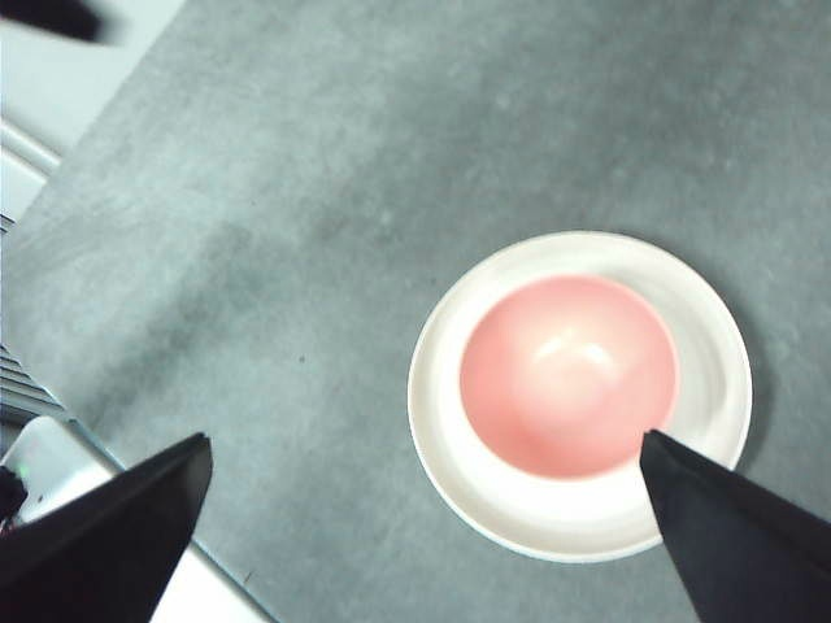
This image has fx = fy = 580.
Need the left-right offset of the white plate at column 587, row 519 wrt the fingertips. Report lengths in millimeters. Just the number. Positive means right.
+91
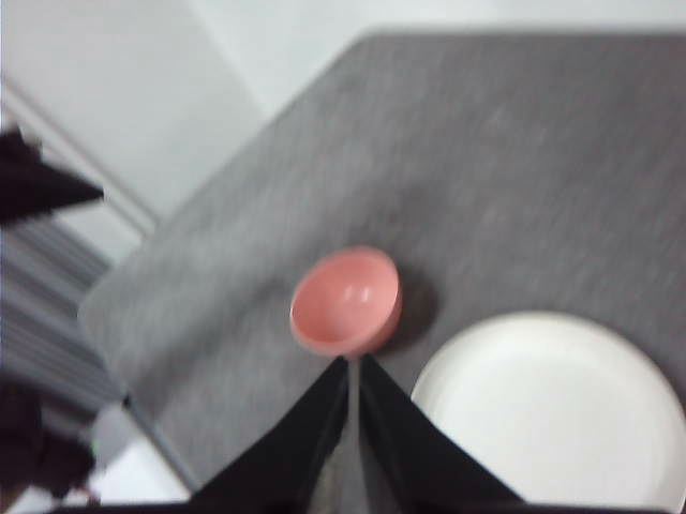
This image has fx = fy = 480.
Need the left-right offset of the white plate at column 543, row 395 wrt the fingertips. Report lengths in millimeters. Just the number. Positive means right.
+159
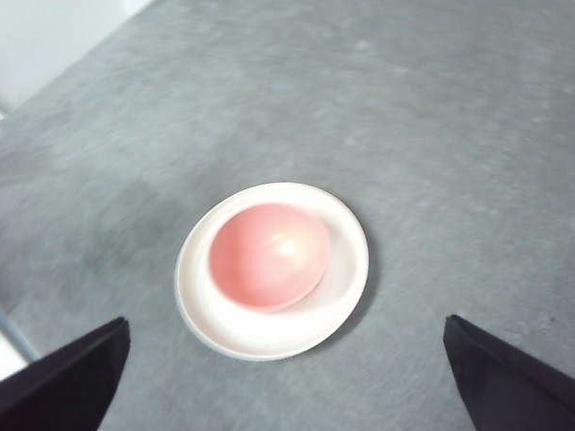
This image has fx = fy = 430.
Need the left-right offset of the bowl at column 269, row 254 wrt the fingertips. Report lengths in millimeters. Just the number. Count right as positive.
-18
